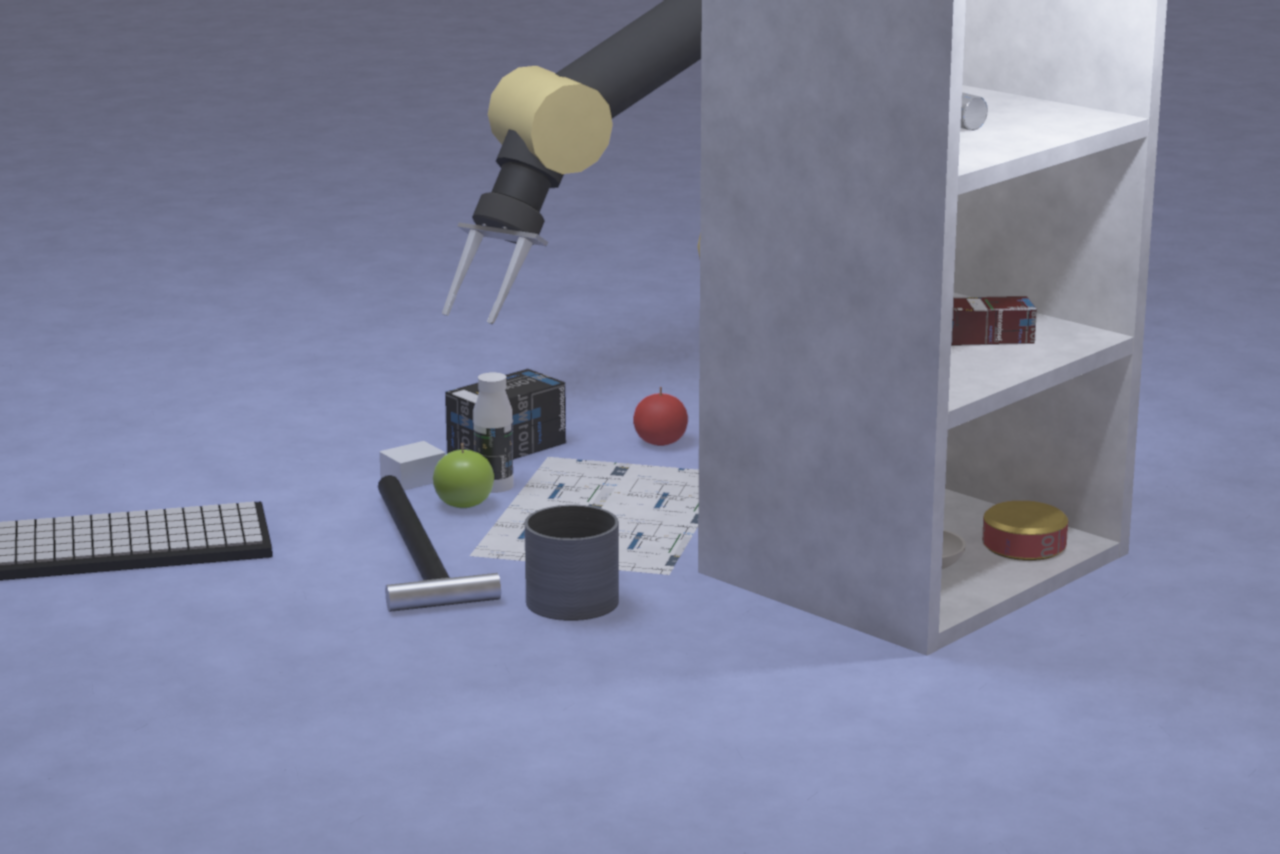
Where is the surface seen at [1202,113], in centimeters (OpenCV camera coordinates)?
(99.3, -55.3, 450.3)

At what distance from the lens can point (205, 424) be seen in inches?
117.58

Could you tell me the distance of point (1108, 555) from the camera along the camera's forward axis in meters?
2.588

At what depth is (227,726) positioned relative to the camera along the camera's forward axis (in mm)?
2249

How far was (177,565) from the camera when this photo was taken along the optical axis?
101.87 inches

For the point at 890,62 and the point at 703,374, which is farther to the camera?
the point at 703,374

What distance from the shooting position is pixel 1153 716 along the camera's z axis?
7.431ft

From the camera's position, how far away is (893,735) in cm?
223.1

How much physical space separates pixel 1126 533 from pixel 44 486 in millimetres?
1167

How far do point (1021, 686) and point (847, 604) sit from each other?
200 millimetres

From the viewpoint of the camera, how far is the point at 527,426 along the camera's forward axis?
287.5 centimetres

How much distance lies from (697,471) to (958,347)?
1.456ft

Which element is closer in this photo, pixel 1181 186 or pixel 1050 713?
pixel 1050 713

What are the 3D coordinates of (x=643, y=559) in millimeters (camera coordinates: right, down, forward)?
(4, 135, 2603)

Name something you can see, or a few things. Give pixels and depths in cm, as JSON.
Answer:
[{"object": "can", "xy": [1025, 530], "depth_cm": 254.2}, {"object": "box", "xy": [528, 413], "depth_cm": 287.1}]

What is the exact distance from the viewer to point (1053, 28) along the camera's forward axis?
249.9cm

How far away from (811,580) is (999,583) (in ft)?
0.625

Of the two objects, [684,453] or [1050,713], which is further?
[684,453]
